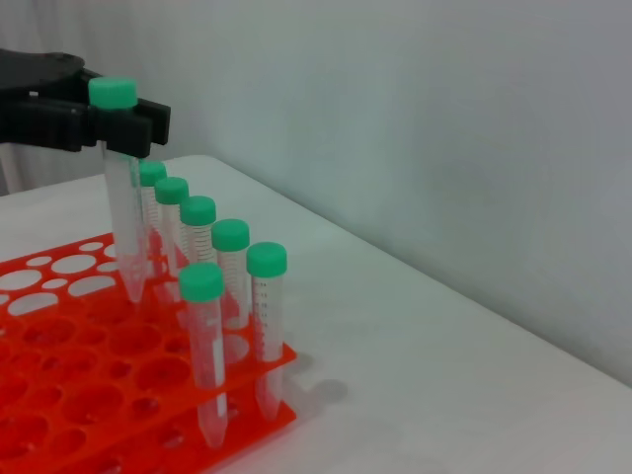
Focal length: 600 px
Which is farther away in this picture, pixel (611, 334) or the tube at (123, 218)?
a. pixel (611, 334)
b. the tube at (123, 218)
a

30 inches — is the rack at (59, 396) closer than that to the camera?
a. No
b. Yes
b

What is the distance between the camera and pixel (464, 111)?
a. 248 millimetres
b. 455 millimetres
b

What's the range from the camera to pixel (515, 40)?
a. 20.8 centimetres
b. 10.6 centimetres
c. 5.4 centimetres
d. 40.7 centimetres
d

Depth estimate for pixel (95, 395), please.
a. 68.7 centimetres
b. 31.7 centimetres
b

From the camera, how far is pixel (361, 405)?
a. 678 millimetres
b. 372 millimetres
b

